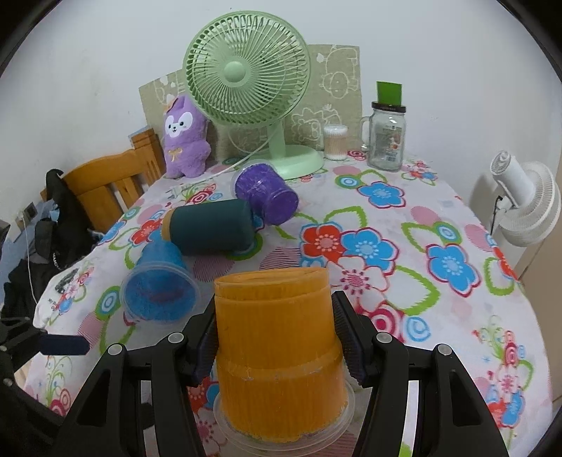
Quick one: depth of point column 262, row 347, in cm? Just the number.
7.4
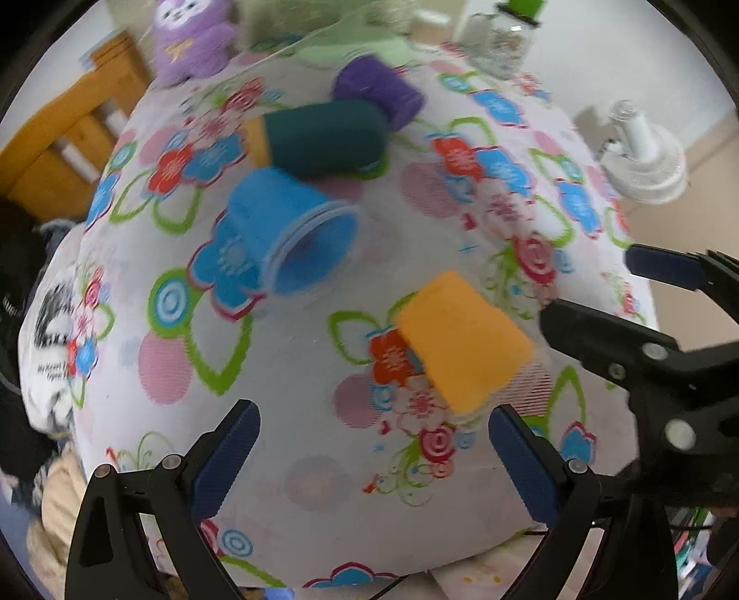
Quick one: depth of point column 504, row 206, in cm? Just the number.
23.8
